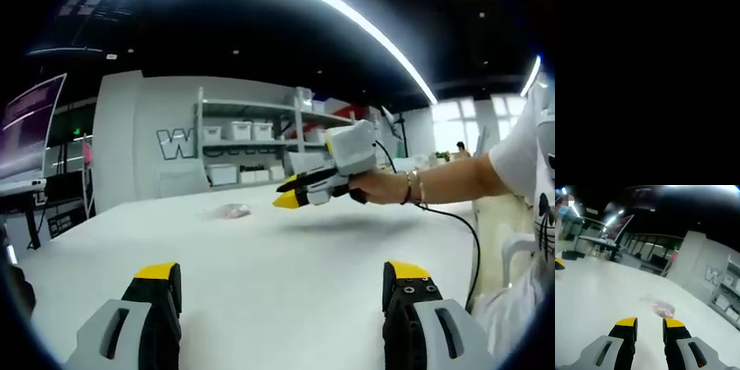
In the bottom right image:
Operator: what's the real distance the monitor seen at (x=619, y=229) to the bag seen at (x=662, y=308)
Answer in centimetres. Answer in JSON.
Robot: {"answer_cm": 55.4}
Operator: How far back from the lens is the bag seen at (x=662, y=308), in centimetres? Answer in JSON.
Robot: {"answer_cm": 24.4}
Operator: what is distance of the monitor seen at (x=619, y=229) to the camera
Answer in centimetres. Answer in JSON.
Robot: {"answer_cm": 47.8}
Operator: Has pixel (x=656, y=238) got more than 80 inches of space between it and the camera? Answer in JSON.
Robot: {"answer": true}
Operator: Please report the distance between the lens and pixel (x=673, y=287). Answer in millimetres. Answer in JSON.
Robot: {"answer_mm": 735}
